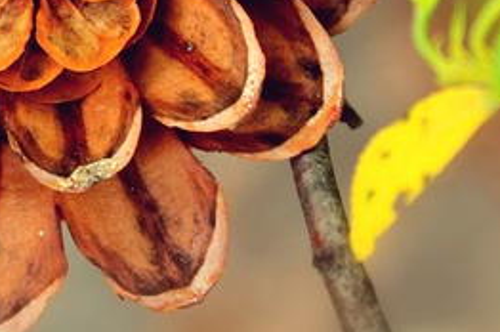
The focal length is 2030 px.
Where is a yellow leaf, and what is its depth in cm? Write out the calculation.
Pixel: (411, 157)
Opposite edges: (352, 249), (474, 86)
Size in pixels = sqrt((474 - 352)**2 + (249 - 86)**2) = 204 px
Actual size ~ 2.1 cm
Distance from the camera = focal length * actual size / size in pixels = 2030 * 2.1 / 204 = 20.9 cm
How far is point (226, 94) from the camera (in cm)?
23.4
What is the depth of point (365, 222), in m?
0.210
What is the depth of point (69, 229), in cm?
24.8
